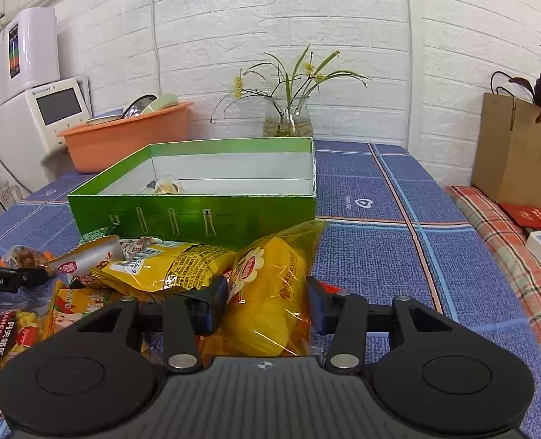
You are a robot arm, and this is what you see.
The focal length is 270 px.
**Question:** What's the depth to the green box at (194, 214)?
Options: 0.122m | 0.031m | 0.062m | 0.240m
**Answer:** 0.240m

**Question:** What's the depth to point (409, 323)?
Options: 0.015m | 0.070m | 0.033m
**Answer:** 0.070m

**Question:** What's the depth to point (227, 15)?
Options: 0.188m | 0.542m | 0.110m | 0.319m
**Answer:** 0.542m

